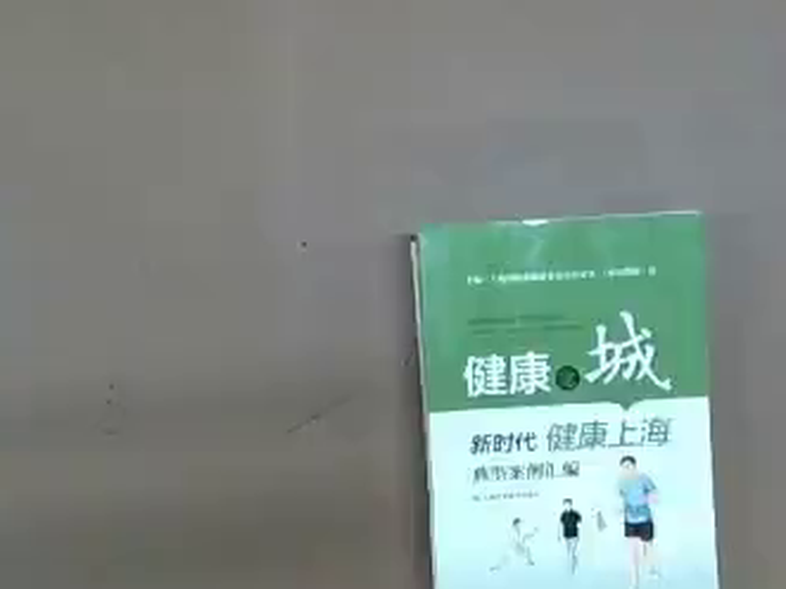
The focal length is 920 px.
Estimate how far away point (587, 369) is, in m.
0.560
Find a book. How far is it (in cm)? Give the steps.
Location: (561, 328)
Edge pixels: (425, 421), (708, 408)
Apparent size = √((708 − 425)² + (421 − 408)²) = 283 px
True size ≈ 17.3 cm
Distance from the camera = focal length × true size ÷ apparent size = 920 × 17.3 ÷ 283 = 56.2 cm
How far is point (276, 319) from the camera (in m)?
0.596
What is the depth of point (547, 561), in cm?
56.3
